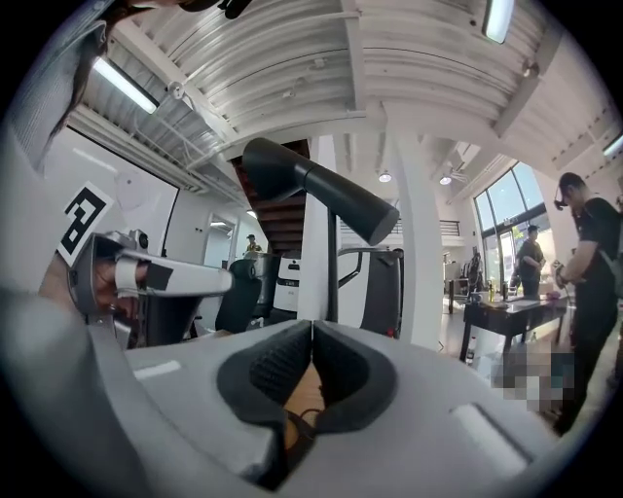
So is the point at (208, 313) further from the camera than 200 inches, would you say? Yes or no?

no

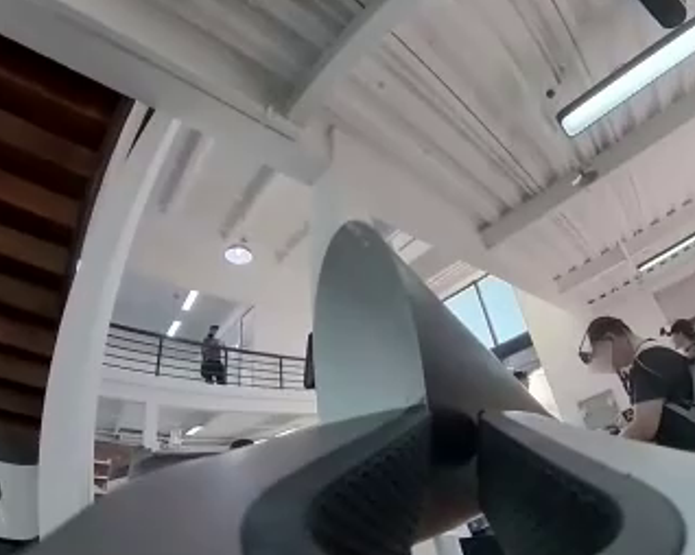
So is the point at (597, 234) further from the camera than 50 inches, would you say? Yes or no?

yes

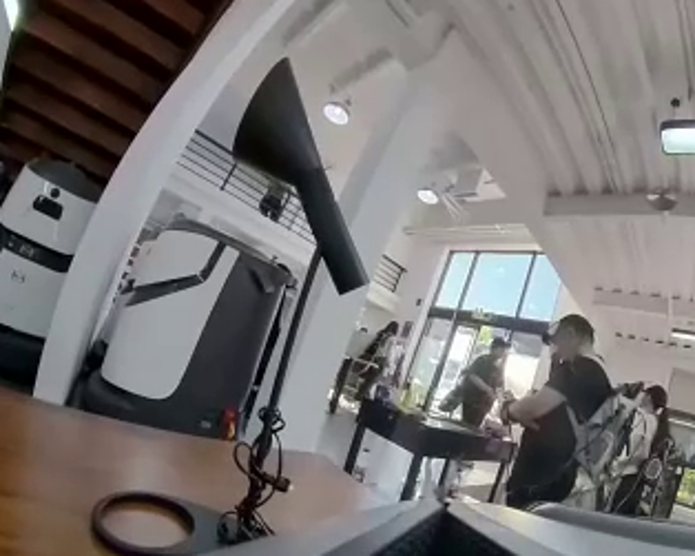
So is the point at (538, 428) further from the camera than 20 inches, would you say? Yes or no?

yes

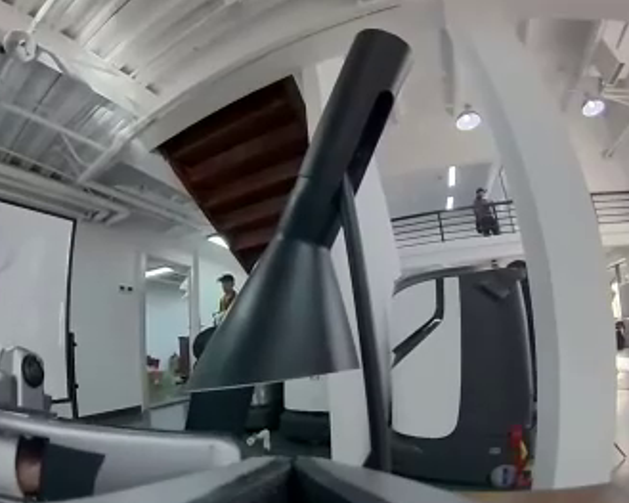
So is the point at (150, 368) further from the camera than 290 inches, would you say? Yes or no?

no

